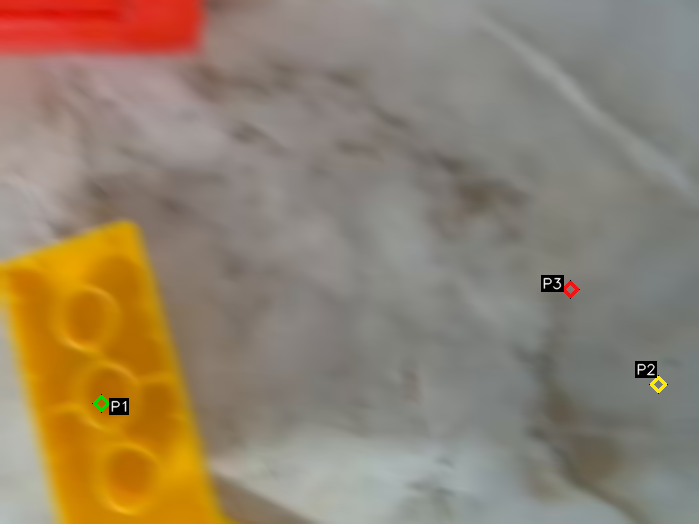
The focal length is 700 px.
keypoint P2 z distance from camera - 0.188 m
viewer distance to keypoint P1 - 0.142 m
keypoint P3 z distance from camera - 0.185 m
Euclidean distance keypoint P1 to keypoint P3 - 0.112 m
